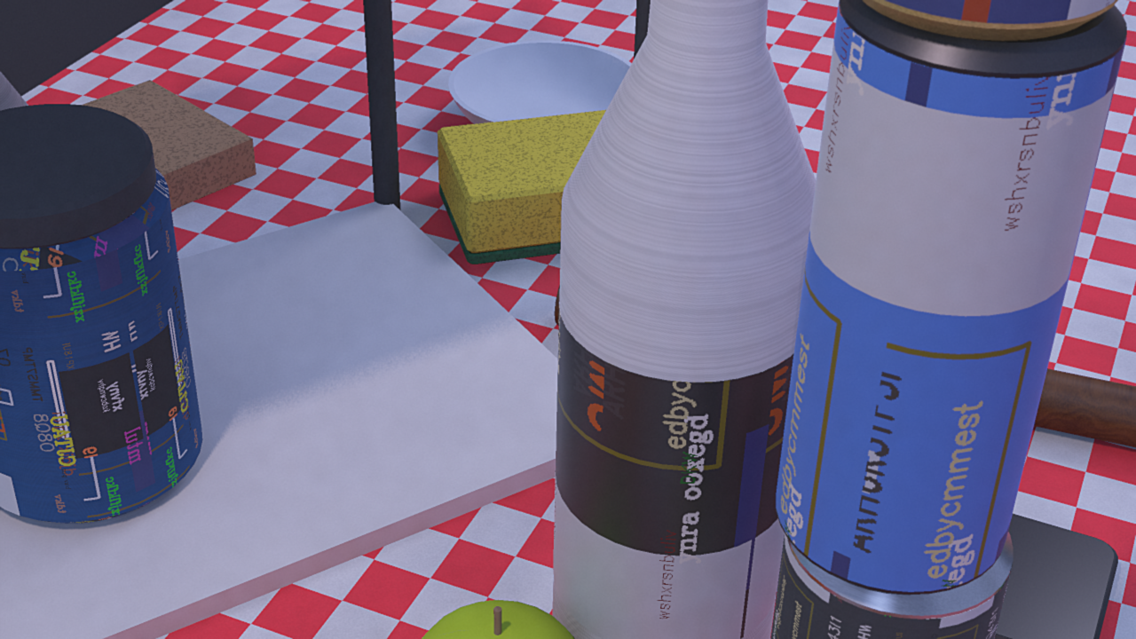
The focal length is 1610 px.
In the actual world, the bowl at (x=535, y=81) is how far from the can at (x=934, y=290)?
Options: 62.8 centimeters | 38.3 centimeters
62.8 centimeters
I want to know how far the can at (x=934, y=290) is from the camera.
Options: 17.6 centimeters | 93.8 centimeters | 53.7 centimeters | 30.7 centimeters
30.7 centimeters
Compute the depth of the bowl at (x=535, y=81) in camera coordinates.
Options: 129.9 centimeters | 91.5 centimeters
91.5 centimeters
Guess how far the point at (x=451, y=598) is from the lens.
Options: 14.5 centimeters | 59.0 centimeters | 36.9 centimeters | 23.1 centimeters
59.0 centimeters
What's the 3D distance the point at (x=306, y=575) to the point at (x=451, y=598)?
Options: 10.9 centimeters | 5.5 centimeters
5.5 centimeters
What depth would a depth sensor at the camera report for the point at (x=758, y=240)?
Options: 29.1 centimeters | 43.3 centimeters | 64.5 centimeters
43.3 centimeters
